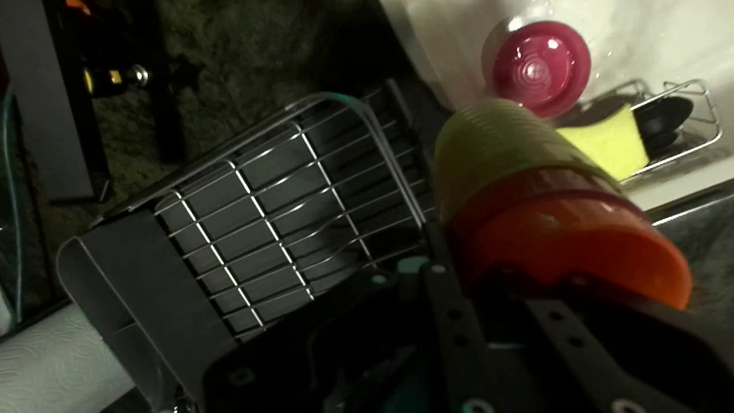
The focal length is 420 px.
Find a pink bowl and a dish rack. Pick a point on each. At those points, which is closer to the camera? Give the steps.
Pink bowl: at (541, 69), depth ≈ 57.6 cm
Dish rack: at (299, 207), depth ≈ 46.2 cm
Comparison: 46.2 < 57.6
Closer: dish rack
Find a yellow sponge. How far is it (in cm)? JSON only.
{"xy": [608, 141], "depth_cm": 44.1}
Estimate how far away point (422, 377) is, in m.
0.086
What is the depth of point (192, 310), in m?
0.501
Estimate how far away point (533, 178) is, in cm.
14.6
